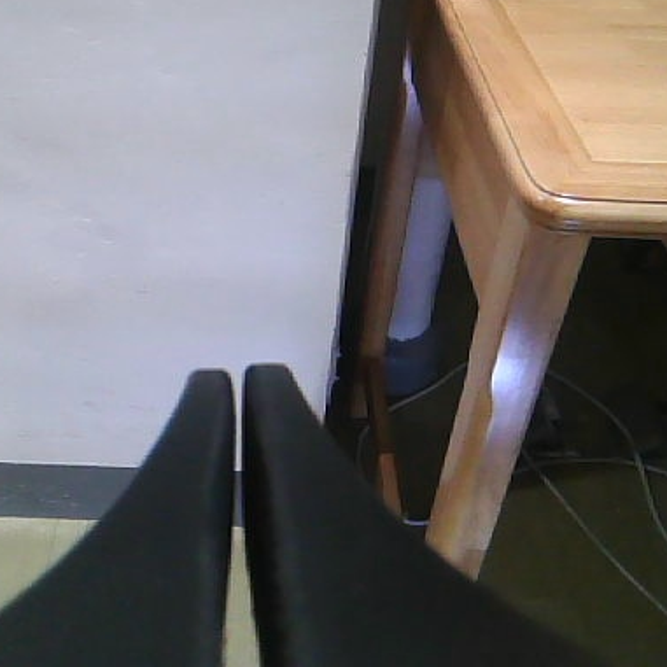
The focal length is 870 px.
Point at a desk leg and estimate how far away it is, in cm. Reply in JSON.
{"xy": [538, 263], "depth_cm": 53.2}
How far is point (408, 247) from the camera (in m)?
1.22
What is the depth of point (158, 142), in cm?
81.4
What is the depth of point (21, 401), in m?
1.03
